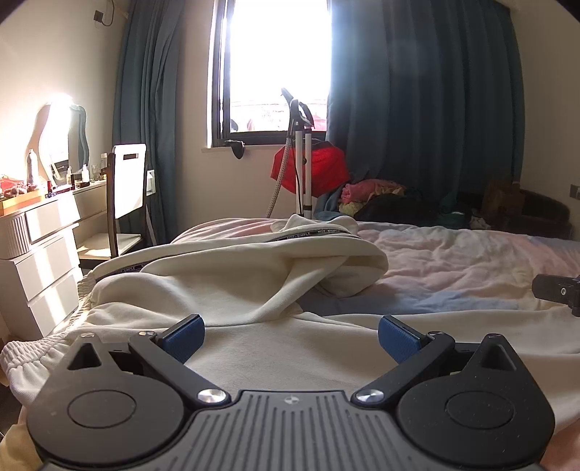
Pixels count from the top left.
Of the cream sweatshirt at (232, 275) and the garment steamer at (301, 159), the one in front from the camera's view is the cream sweatshirt.
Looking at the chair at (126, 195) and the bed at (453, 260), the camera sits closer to the bed.
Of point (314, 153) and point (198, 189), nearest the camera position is point (314, 153).
